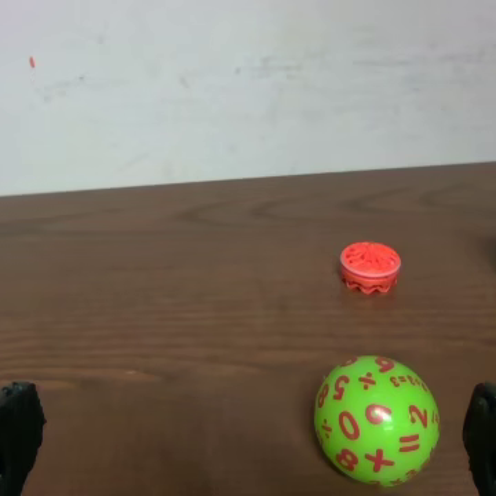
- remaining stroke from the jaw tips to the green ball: 9.2 centimeters
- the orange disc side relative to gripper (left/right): right
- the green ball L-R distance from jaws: 6.3 centimeters right
